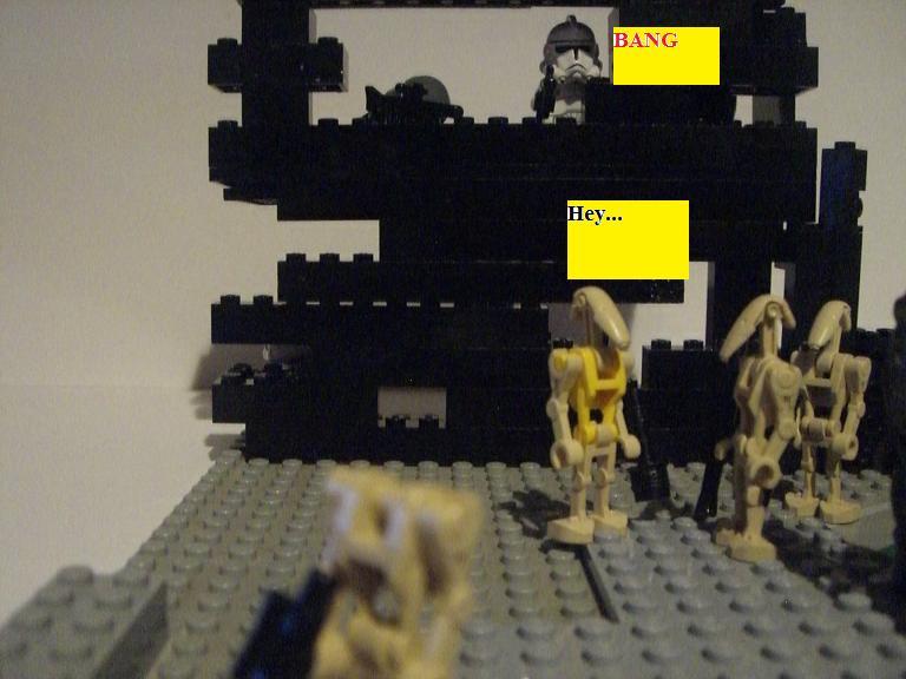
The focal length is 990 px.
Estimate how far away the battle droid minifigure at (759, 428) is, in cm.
17.3
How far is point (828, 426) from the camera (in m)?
0.187
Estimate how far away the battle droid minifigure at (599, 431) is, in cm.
18.0
